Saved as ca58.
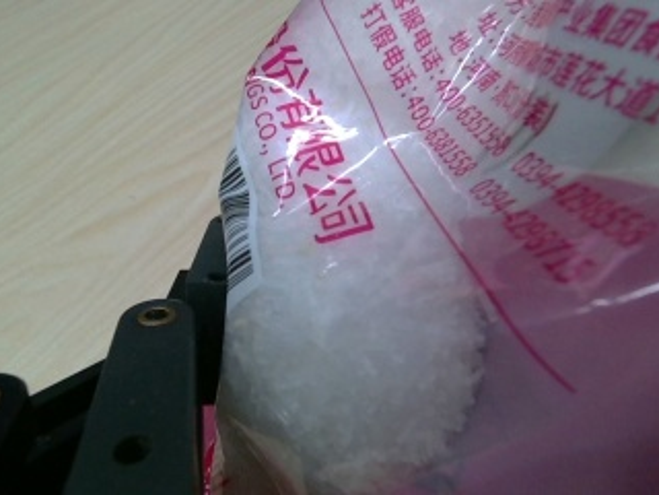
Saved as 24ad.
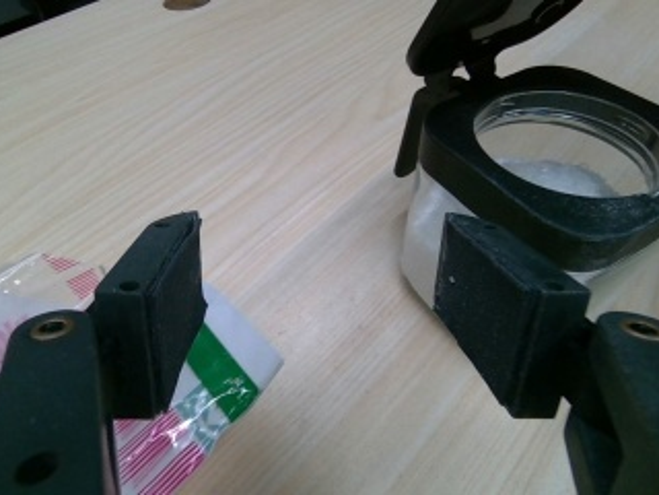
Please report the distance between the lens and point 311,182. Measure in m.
0.258 metres
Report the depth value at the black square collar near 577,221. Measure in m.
0.125 metres
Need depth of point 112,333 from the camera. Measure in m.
0.068 metres
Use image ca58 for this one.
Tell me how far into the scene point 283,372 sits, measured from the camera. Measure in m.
0.072 metres
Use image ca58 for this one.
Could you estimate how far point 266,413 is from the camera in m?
0.073 metres
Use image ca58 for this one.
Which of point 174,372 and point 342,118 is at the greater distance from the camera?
Point 342,118
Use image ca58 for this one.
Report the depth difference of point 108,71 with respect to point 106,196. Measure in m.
0.057 metres
